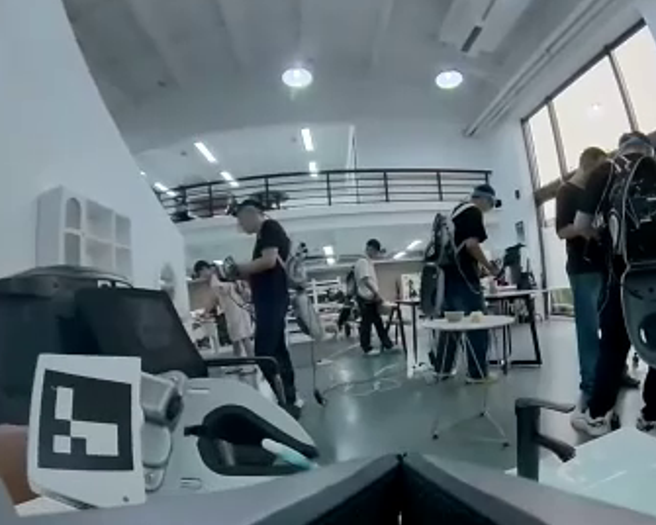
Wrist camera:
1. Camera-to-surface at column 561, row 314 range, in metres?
4.51
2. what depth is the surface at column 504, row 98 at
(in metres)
5.06
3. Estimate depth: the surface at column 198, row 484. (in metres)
0.16
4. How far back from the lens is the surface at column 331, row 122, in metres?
6.73
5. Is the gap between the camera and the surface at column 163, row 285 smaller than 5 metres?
Yes
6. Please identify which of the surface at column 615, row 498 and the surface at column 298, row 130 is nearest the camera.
surface at column 615, row 498
